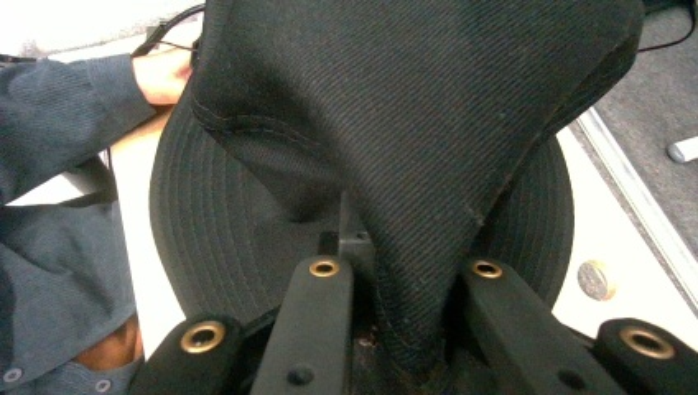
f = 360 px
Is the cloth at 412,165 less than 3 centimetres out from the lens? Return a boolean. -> False
